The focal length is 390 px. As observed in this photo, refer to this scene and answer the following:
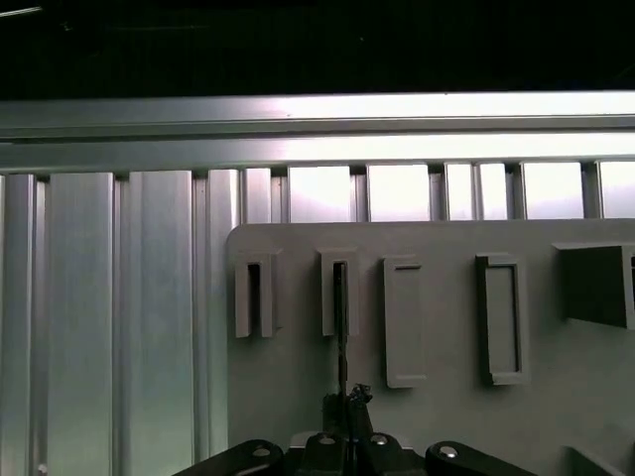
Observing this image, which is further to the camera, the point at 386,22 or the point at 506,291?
the point at 386,22

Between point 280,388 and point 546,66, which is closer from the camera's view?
point 280,388

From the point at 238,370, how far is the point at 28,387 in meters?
0.10

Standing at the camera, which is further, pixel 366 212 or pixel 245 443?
pixel 366 212

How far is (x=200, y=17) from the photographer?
2.791ft

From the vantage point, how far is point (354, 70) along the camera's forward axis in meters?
0.88

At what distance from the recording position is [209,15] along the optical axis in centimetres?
86.5

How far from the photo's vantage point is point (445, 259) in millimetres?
189

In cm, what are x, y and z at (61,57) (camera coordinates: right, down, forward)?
(-52.7, -38.5, 80.2)

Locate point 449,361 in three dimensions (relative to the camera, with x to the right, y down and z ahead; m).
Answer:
(0.064, 0.056, 0.187)

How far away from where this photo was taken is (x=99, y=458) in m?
0.19

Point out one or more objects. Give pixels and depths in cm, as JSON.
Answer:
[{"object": "tray", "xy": [446, 239], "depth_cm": 18.9}]

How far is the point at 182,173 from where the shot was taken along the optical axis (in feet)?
0.64

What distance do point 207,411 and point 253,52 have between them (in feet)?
2.76

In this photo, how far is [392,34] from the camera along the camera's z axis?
93.0 centimetres

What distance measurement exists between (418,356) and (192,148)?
5.80 inches

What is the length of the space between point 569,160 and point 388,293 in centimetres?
12.0

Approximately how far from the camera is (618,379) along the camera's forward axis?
188mm
